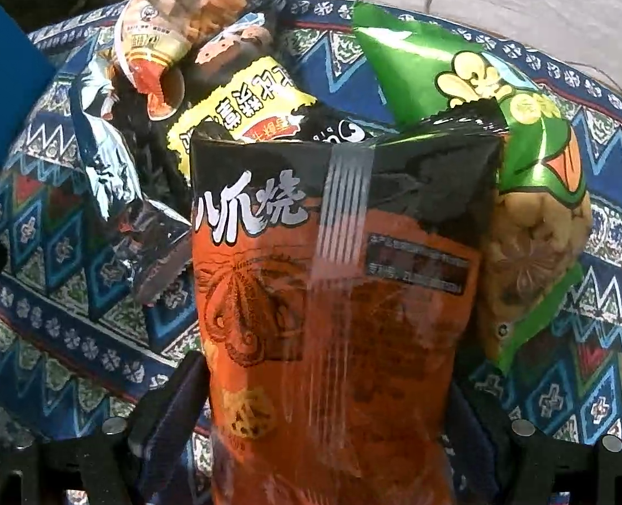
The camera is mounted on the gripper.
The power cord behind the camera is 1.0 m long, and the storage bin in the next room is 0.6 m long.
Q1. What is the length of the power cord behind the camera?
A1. The power cord is 1.0 m long.

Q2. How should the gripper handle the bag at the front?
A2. Grip it gently by its sides so the thin wrapper doesn't tear and the snacks inside aren't crushed.

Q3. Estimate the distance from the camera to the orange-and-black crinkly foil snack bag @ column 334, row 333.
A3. 73 millimeters

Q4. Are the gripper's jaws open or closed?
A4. The jaws are open, with one on each side of the front bag.

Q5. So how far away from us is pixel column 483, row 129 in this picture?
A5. 85 millimeters

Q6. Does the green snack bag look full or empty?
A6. It looks full, with snack pieces showing through its clear part.

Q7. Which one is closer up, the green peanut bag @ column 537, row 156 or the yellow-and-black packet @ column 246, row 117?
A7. the green peanut bag

